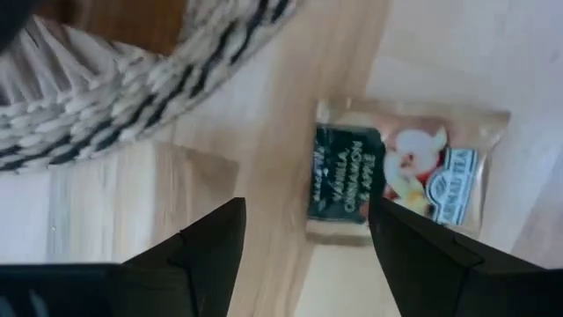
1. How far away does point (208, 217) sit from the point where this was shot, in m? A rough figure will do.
about 0.09 meters
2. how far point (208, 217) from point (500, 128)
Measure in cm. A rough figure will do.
about 12 centimeters
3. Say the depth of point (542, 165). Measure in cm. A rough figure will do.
about 12 centimeters
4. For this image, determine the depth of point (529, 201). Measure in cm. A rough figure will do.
about 13 centimeters
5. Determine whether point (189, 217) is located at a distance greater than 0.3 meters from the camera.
no
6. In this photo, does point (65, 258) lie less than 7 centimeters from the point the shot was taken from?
no
